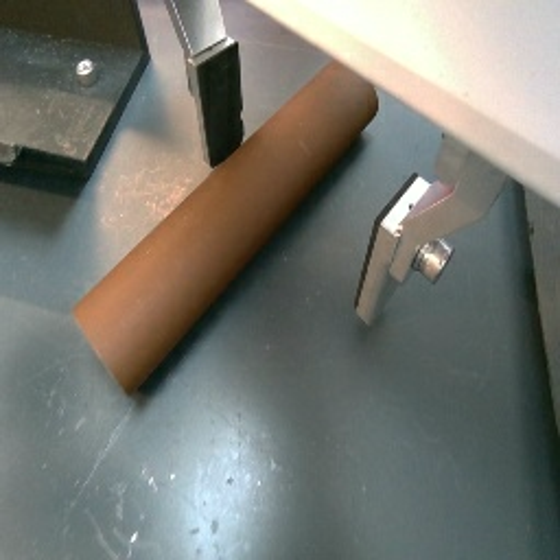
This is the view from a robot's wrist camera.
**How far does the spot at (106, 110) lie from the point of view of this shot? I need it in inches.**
approximately 7.1 inches

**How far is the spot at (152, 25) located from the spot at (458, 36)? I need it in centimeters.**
approximately 21.9 centimeters

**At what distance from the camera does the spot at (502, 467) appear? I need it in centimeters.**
approximately 11.6 centimeters

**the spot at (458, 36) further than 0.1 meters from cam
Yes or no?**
no

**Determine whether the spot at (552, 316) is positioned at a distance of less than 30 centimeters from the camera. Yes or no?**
yes

